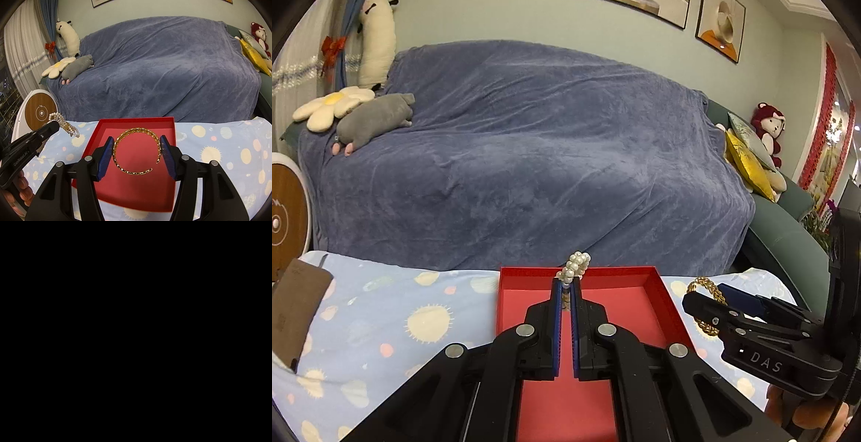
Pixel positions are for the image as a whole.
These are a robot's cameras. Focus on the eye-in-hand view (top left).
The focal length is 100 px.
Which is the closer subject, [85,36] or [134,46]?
[134,46]

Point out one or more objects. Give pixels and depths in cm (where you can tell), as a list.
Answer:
- tablecloth (221, 144): 21.9 cm
- red box (153, 195): 17.8 cm
- gold bangle (132, 136)

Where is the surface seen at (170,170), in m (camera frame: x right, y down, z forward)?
(0.028, 0.049, 0.072)

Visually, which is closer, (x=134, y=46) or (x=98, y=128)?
(x=98, y=128)

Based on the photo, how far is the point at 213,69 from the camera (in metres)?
0.56

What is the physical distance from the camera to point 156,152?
266mm

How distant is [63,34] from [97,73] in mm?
1282

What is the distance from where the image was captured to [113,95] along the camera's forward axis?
802 mm

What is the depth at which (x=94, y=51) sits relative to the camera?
1.17m

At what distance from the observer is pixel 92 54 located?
1186 millimetres

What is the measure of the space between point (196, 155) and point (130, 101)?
0.62 meters

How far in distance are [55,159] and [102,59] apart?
116.4cm

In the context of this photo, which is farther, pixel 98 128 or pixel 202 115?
pixel 202 115

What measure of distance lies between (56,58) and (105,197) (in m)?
1.83

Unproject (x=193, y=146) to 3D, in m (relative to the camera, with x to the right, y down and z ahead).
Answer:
(0.161, 0.100, 0.249)

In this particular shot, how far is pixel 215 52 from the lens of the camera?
0.67m

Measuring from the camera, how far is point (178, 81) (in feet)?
2.06

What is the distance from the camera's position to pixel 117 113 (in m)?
0.88
